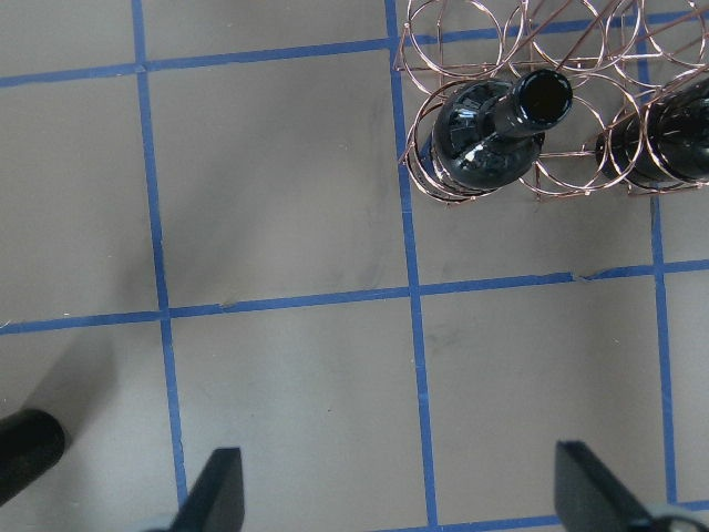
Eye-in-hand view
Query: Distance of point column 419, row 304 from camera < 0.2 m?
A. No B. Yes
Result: A
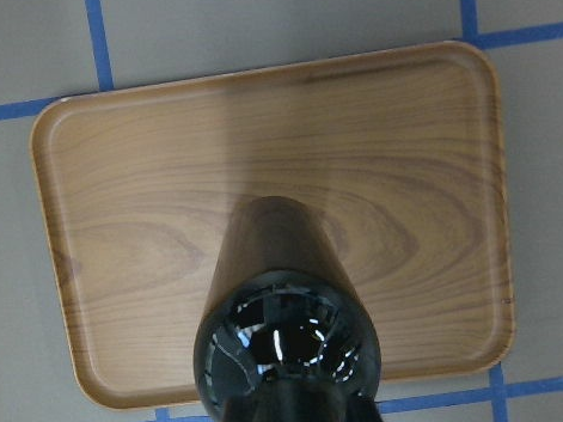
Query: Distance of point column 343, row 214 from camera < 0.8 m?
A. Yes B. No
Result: A
